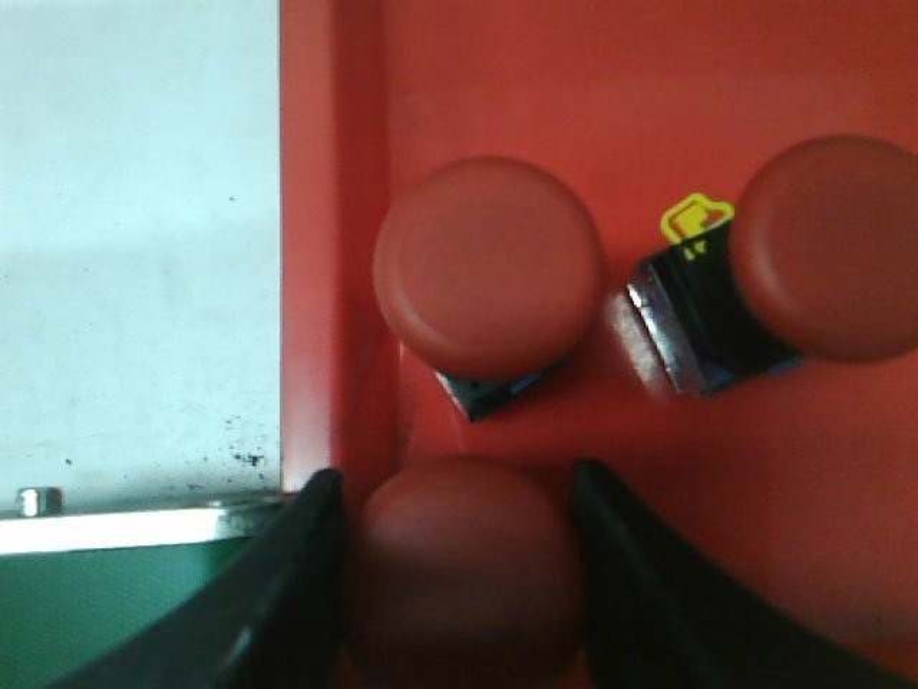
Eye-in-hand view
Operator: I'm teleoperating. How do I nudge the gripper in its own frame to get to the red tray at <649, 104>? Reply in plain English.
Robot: Using the gripper's own axes, the move from the fingertips to the red tray at <649, 104> is 5.1 cm to the right, 6.0 cm up and 11.4 cm forward.
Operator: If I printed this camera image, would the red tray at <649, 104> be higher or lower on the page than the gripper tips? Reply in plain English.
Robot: The red tray at <649, 104> is higher in the camera image.
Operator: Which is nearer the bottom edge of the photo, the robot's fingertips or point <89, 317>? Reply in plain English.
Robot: The robot's fingertips are closer to the bottom edge than point <89, 317>.
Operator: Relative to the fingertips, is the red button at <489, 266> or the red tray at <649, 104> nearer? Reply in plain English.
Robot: Out of the red button at <489, 266> and the red tray, the TCP is closer to the red button.
